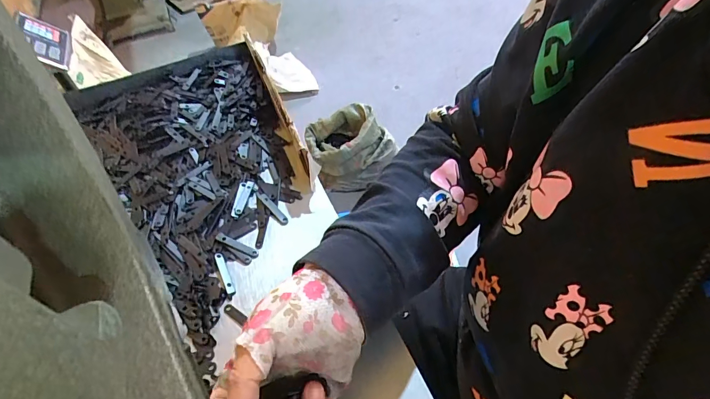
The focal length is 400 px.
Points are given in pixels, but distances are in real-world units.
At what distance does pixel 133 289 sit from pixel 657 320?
0.791 feet

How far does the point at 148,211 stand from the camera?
0.447m

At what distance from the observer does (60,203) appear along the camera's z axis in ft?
0.431

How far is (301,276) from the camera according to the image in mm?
272

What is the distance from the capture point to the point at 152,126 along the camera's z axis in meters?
0.530

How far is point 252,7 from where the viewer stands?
6.670ft

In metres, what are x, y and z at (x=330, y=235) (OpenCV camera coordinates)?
(-0.019, 0.028, 0.310)

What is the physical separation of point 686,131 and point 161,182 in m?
0.480

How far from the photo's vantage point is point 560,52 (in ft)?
0.779

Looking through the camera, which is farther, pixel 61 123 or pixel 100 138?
pixel 100 138

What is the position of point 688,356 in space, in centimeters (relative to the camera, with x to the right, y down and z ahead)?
(15.9, 7.5, 19.1)

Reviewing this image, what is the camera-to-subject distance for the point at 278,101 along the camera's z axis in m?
0.491

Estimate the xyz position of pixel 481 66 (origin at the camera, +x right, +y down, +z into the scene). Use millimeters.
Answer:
(705, -738, 2225)

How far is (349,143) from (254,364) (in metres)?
1.149

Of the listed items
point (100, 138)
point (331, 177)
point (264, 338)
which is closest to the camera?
point (264, 338)

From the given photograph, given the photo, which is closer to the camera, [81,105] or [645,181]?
[645,181]

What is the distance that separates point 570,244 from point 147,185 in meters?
0.440

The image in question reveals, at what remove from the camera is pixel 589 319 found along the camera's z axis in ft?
0.777

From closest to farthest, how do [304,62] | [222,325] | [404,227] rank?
[404,227] < [222,325] < [304,62]

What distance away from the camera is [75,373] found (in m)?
0.090

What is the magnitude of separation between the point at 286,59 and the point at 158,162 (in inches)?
68.35

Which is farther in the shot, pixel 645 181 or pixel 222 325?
pixel 222 325

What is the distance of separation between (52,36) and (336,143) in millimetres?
950
